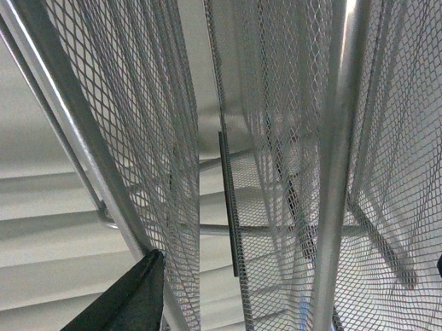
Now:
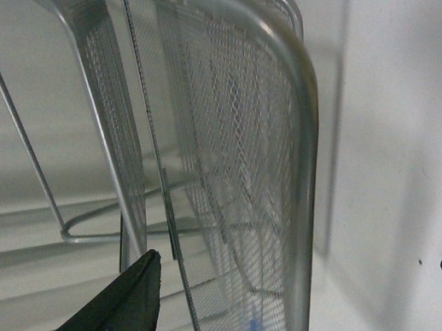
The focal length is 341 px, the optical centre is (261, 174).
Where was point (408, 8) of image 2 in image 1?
out of view
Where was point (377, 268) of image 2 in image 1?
out of view
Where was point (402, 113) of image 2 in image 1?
out of view
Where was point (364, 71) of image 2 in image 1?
out of view
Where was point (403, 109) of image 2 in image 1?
out of view
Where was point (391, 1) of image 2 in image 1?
out of view
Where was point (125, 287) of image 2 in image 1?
on the gripper
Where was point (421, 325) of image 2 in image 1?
out of view
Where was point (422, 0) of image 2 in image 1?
out of view
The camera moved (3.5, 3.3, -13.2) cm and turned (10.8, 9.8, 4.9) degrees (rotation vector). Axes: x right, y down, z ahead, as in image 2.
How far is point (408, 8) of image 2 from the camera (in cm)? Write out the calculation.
In image 1: out of view, so can't triangulate
Estimated depth ≈ 16.8 cm
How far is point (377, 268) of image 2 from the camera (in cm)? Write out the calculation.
In image 1: out of view, so can't triangulate
Estimated depth ≈ 23.9 cm
